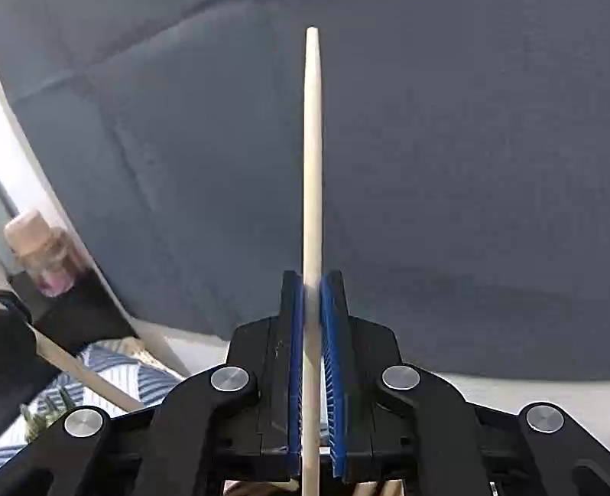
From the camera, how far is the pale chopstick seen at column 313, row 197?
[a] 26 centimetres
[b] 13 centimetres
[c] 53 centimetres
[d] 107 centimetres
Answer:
b
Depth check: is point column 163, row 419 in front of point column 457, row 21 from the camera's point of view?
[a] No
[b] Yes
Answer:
b
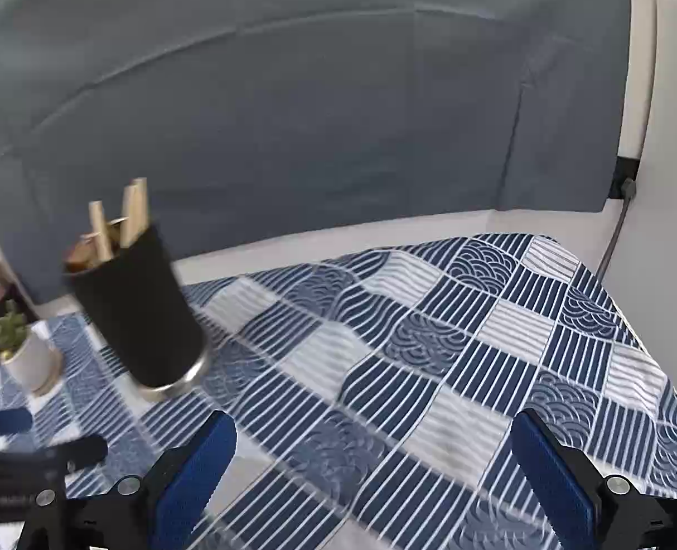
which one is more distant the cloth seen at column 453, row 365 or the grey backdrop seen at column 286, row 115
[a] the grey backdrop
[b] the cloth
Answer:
a
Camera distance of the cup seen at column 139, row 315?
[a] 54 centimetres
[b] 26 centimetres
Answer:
b
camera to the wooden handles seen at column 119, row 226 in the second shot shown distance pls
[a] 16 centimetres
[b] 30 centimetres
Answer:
b
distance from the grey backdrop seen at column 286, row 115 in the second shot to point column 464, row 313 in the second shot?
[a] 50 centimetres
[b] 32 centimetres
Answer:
b
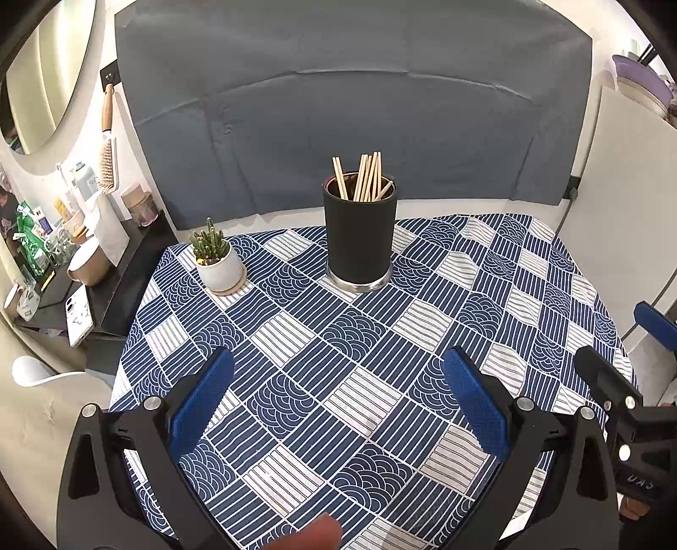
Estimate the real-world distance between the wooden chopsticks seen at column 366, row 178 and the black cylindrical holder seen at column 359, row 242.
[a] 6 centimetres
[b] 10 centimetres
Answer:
b
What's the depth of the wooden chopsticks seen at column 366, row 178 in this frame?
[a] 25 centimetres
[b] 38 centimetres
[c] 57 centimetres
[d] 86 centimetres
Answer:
b
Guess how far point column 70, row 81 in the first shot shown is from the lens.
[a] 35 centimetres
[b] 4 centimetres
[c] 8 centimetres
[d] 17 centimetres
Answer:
a
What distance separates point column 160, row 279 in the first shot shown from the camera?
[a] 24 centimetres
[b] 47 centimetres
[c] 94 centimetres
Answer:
b
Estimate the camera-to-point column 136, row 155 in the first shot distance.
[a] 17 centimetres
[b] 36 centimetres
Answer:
b
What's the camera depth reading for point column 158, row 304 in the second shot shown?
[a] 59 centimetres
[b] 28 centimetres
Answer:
b
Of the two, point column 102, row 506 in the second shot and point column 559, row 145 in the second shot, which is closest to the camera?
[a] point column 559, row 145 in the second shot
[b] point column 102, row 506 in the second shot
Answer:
b
